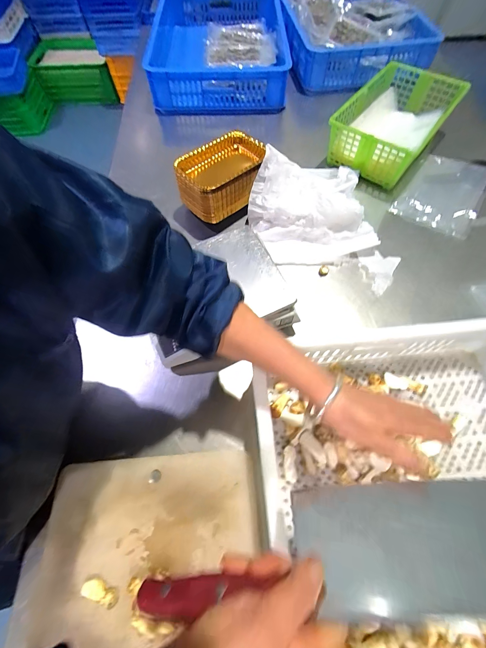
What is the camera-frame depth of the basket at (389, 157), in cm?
70.7
